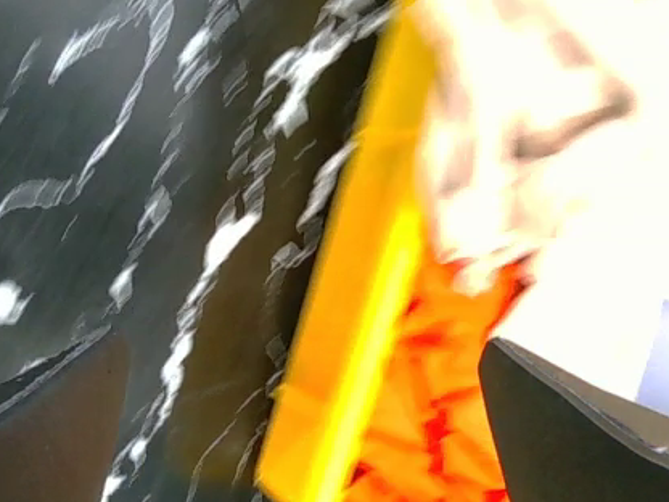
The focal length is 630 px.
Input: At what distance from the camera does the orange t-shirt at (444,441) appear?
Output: 311 mm
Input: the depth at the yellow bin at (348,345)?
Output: 270 mm
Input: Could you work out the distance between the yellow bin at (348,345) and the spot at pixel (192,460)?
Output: 92 mm
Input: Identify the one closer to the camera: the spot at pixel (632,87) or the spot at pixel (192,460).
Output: the spot at pixel (632,87)
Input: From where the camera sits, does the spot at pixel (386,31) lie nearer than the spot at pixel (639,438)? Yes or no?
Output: no
